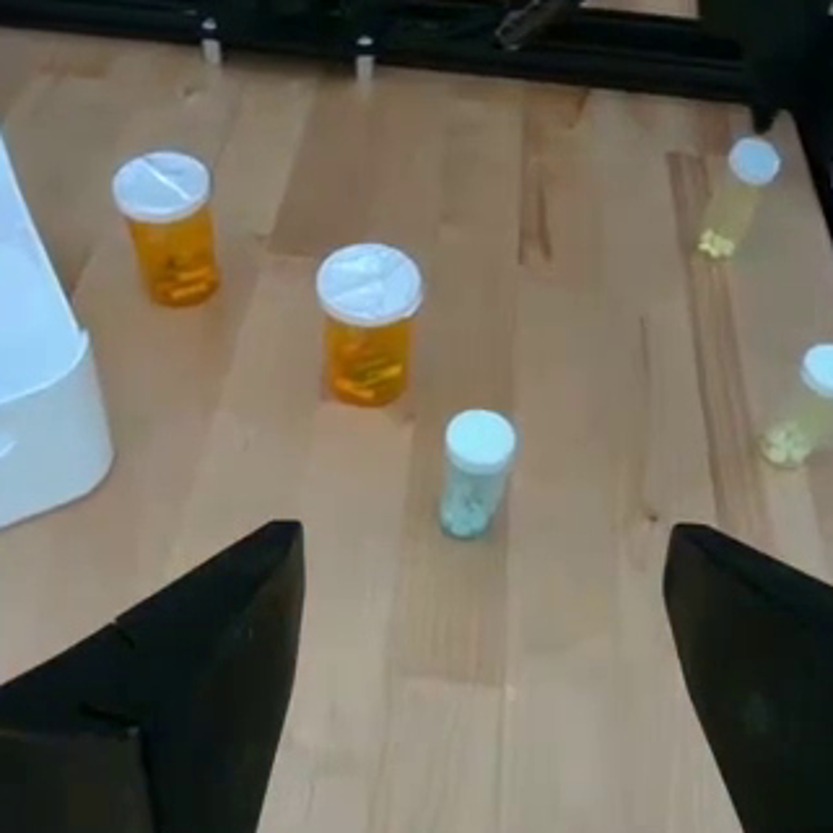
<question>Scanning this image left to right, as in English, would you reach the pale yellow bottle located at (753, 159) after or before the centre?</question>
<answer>after</answer>
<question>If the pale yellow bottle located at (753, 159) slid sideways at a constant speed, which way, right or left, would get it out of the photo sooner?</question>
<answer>right</answer>
